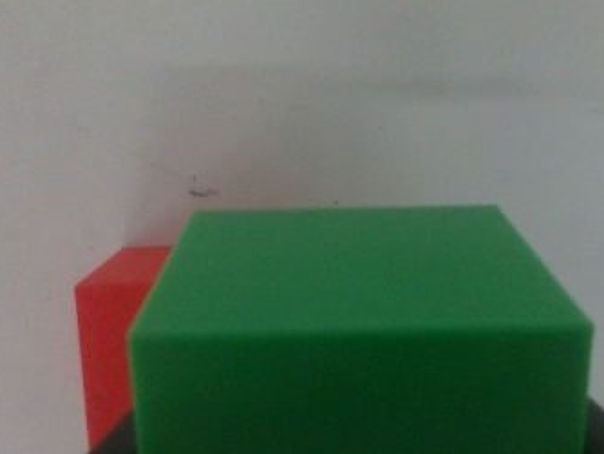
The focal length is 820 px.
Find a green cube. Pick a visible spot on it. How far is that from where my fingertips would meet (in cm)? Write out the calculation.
Where the fingertips would meet: pixel (373, 450), depth ≈ 11.9 cm
Green cube: pixel (360, 339), depth ≈ 9.4 cm
Ahead = object depth - fingertip depth = 9.4 - 11.9 = -2.5 cm
Right of the fingertips ≈ -0.2 cm
Down from the fingertips ≈ -1.9 cm
Total distance = √(ahead² + right² + down²) = √((-2.5)² + (-0.2)² + (-1.9)²) = 3.1 cm
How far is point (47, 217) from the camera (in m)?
0.208
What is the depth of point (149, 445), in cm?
9.7
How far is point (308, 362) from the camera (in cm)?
9.4
